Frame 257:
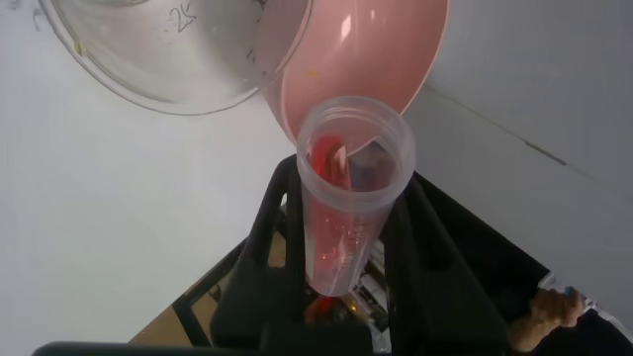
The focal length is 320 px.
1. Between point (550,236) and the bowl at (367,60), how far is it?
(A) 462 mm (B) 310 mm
B
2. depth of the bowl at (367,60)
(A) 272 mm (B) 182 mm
A
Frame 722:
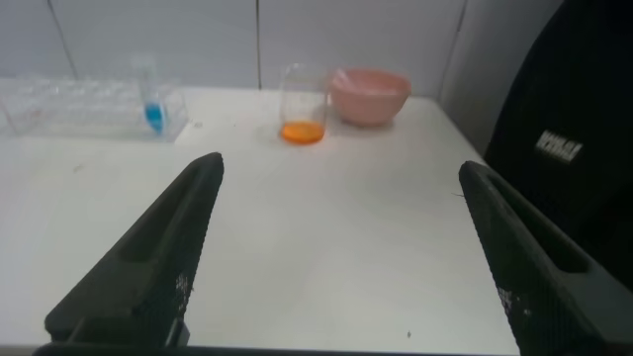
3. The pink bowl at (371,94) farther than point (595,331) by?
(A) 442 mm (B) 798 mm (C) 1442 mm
A
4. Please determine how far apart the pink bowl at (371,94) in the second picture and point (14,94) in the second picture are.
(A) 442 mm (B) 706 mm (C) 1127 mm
B
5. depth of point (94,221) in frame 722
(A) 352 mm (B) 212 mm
A
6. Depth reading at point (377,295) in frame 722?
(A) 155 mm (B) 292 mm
B
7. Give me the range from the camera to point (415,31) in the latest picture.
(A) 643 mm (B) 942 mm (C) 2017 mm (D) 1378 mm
A
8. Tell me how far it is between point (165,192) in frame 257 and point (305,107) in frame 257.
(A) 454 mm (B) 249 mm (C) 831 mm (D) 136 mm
D
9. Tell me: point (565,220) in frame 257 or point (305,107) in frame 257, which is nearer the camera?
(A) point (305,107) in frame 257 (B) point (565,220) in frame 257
A
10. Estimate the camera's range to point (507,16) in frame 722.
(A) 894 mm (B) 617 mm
B
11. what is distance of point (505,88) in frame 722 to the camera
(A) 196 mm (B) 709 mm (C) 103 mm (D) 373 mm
B
